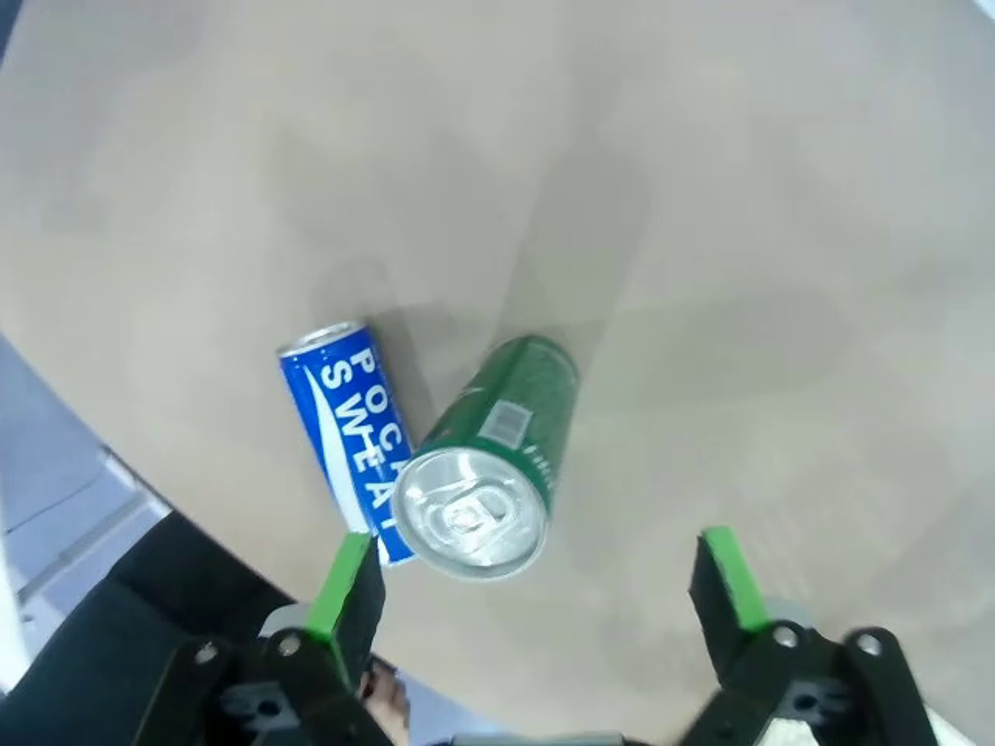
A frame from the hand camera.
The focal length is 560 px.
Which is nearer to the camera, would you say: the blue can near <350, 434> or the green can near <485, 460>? green can
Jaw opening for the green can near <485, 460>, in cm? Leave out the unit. 4.6
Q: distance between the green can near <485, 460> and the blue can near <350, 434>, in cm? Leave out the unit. 13.1
